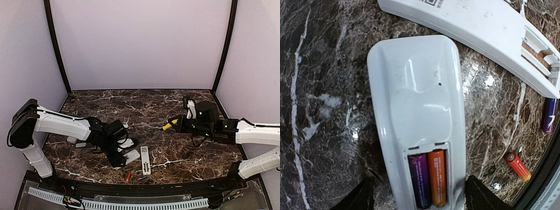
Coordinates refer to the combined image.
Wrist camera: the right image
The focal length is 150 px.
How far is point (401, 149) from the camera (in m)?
0.073
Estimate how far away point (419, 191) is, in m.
0.078
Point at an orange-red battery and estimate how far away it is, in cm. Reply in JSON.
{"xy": [517, 165], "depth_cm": 9.8}
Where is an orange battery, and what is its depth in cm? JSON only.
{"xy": [438, 179], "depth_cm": 7.7}
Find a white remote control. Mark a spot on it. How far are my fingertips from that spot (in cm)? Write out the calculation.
Where the fingertips would meet: at (420, 185), depth ≈ 9.2 cm
White remote control: at (416, 101), depth ≈ 6.9 cm
Ahead = object depth − fingertip depth = 6.9 − 9.2 = -2.3 cm
Right of the fingertips ≈ -0.2 cm
Down from the fingertips ≈ -5.6 cm
Distance = √(ahead² + right² + down²) = √((-2.3)² + (-0.2)² + (-5.6)²) = 6.1 cm
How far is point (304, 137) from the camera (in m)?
0.087
